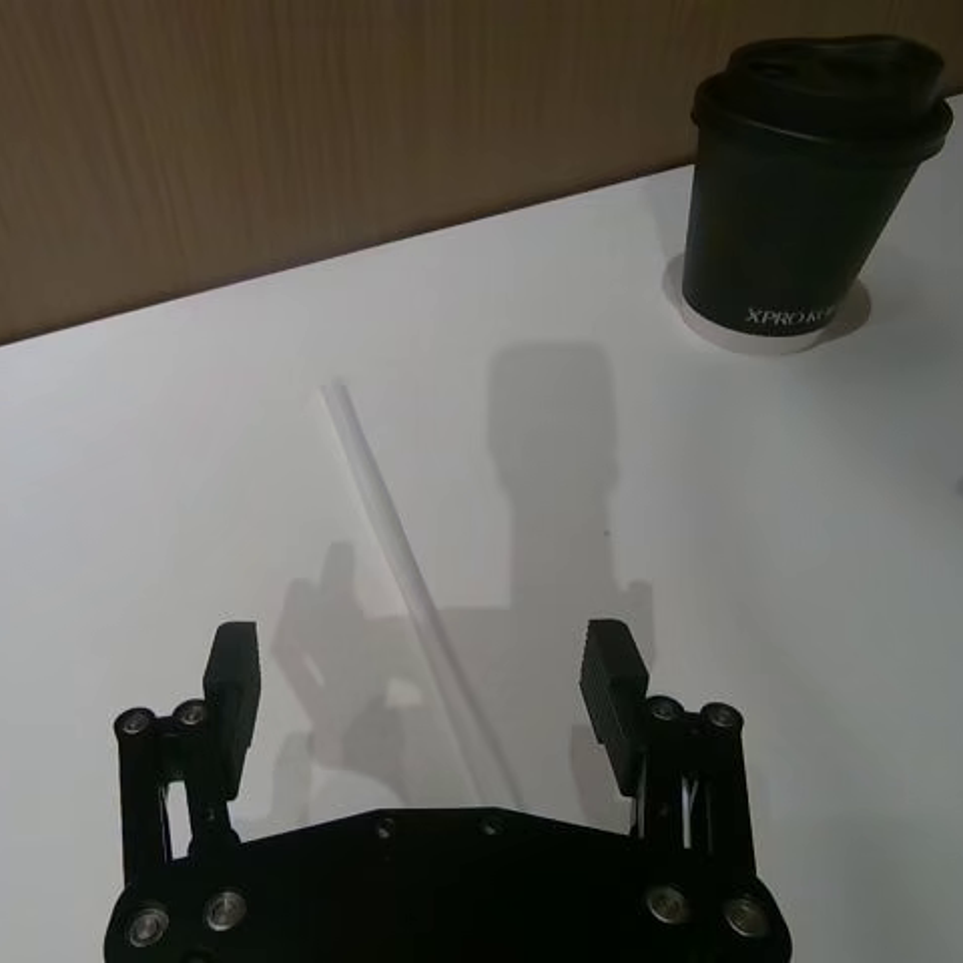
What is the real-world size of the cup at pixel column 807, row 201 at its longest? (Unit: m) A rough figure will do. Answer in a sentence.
The actual length of the cup at pixel column 807, row 201 is close to 0.11m.
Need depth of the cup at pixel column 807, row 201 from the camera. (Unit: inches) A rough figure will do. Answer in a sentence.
Relative to the camera, the cup at pixel column 807, row 201 sits at a depth of 11in.
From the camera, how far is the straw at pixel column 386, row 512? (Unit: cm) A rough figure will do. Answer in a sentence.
Relative to the camera, the straw at pixel column 386, row 512 sits at a depth of 28cm.
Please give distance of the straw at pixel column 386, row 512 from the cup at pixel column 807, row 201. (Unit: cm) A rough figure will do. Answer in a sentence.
Going straight from the straw at pixel column 386, row 512 to the cup at pixel column 807, row 201 covers 19cm.
